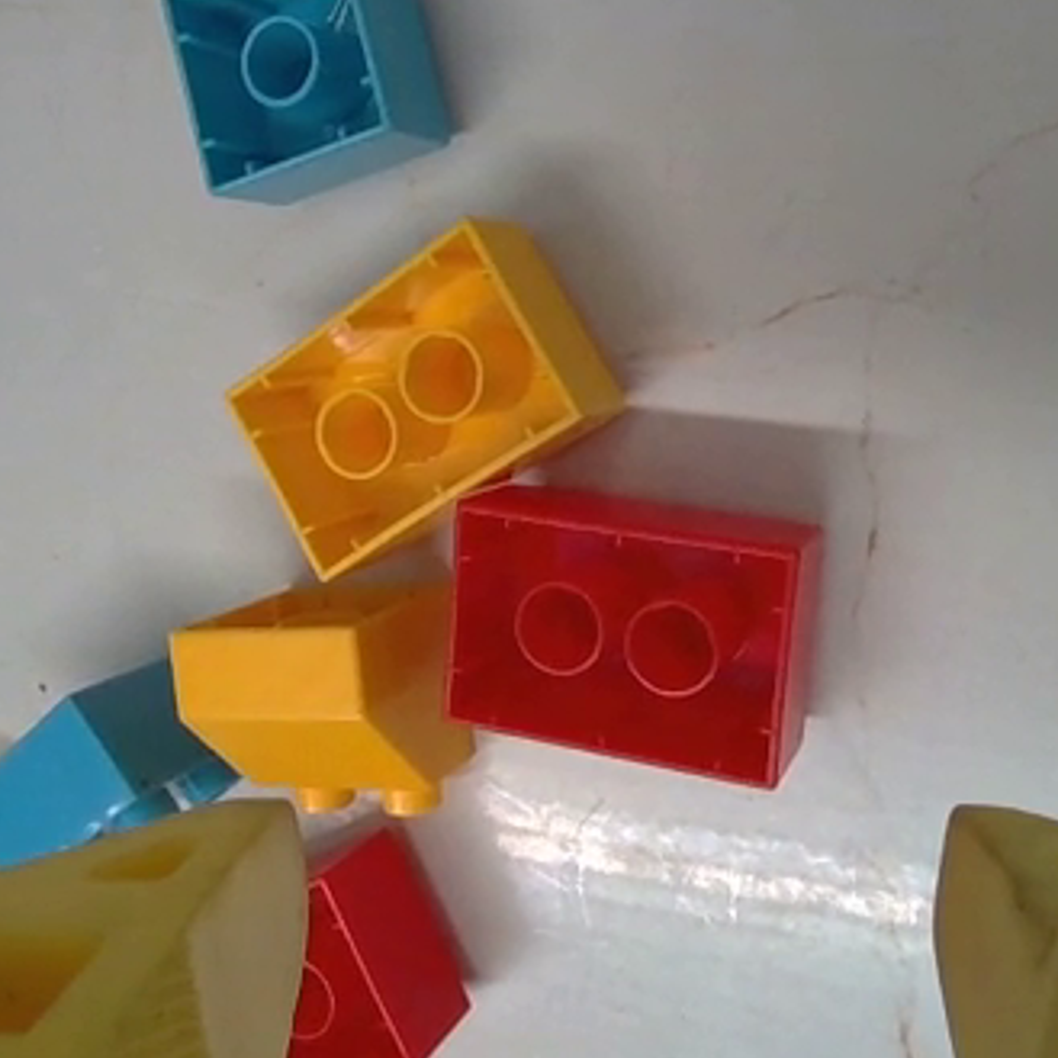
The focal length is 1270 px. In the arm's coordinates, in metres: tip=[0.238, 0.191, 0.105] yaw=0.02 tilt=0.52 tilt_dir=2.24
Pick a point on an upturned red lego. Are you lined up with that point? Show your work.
Upturned red lego: at (631, 635)
Where the gripper would land: (804, 650)
Error right in the image ≈ -0.023 m
Error up in the image ≈ -0.001 m
Image right, in the arm's axes = (cos(yaw), sin(yaw)) = (cos(0.02), sin(0.02)) = (1.000, 0.020)
Image up, in the arm's axes = (-sin(yaw), cos(yaw)) = (-0.020, 1.000)
Move = error right · image right + error up · image up = -0.023 · (1.000, 0.020) + (-0.001) · (-0.020, 1.000) = (-0.023, -0.001) m
New position = tip + move = (0.238, 0.191) + (-0.023, -0.001) = (0.215, 0.190) m
Distance to move = √((-0.023)² + (-0.001)²) = 0.023 m
Lined up (within 0.02 m)? 0.023 ≥ 0.02, so no
